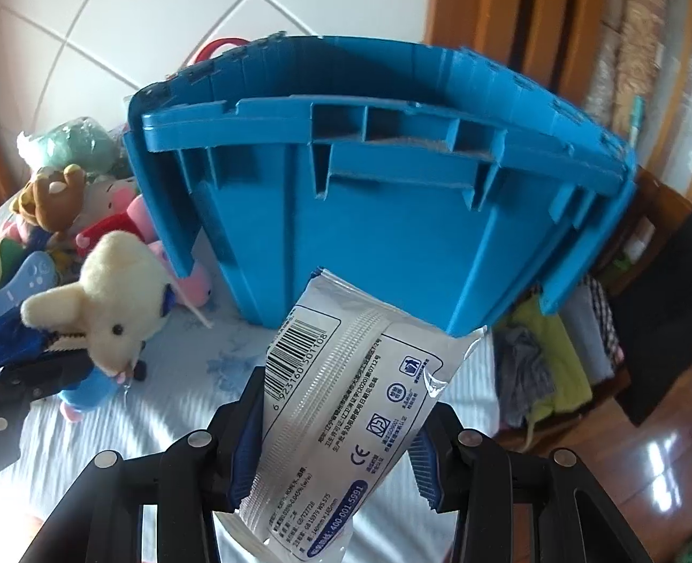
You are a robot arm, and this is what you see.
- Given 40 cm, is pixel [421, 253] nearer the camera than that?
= yep
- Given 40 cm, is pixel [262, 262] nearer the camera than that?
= yep
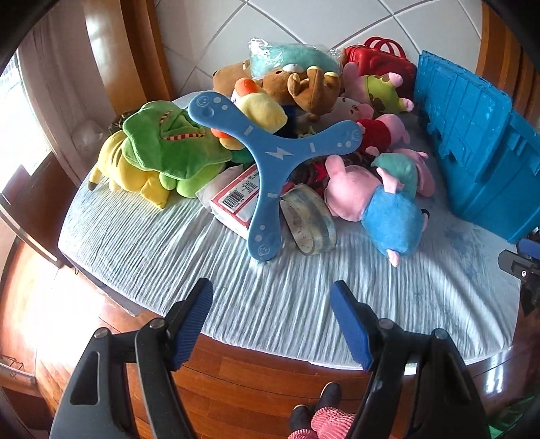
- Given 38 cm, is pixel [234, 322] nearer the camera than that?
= yep
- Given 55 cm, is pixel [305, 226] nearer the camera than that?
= yep
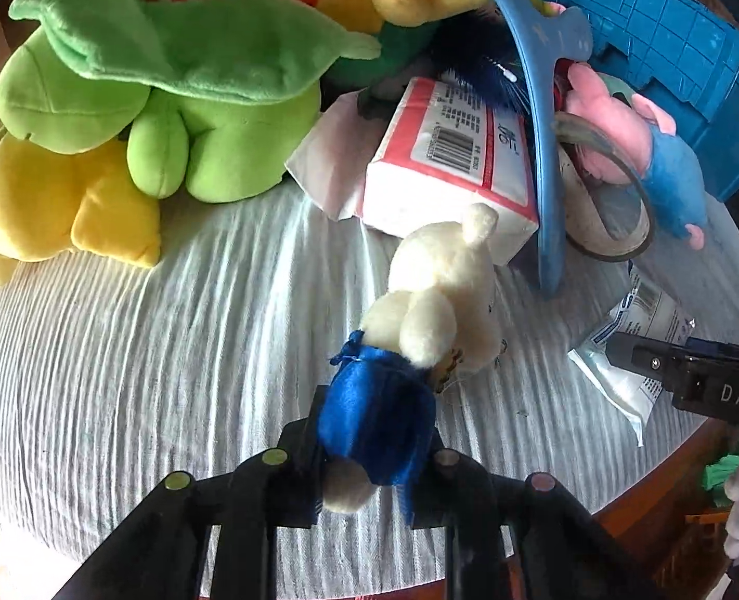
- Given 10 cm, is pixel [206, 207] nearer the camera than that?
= nope
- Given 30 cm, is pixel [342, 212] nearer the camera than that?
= yep
